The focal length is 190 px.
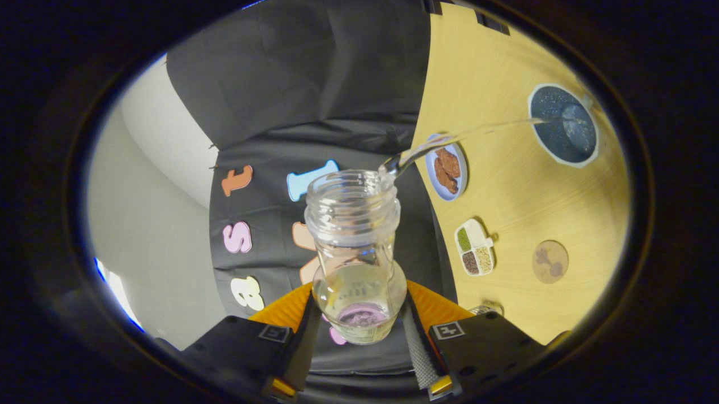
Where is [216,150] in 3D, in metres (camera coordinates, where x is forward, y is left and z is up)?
(0.943, 0.987, 0.422)

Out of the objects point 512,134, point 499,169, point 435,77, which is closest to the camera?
point 512,134

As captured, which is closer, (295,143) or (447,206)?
(447,206)

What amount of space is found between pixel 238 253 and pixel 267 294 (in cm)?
29.9

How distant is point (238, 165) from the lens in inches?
38.15

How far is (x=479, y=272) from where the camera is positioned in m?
0.360

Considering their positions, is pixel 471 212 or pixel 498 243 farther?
pixel 471 212

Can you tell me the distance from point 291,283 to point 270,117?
0.954 m

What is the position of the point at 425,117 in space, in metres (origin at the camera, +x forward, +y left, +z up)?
(0.512, -0.208, 0.316)

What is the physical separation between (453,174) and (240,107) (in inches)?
38.93

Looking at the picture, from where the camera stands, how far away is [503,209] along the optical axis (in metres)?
0.279

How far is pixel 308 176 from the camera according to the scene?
0.879m

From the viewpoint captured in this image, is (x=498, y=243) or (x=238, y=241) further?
(x=238, y=241)

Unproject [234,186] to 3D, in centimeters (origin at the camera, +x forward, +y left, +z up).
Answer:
(93.5, 75.7, 11.8)

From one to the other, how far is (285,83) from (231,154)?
2.181ft

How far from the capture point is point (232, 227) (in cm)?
86.1

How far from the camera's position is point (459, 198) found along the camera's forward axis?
435mm

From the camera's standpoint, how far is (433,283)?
2.241 ft

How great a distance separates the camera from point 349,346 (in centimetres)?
61.8

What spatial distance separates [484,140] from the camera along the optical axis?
0.294m

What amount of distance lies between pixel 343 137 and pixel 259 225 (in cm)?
66.7

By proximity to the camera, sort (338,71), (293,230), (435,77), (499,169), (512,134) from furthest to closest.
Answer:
(293,230)
(338,71)
(435,77)
(499,169)
(512,134)

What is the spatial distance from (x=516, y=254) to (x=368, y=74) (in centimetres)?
84.9
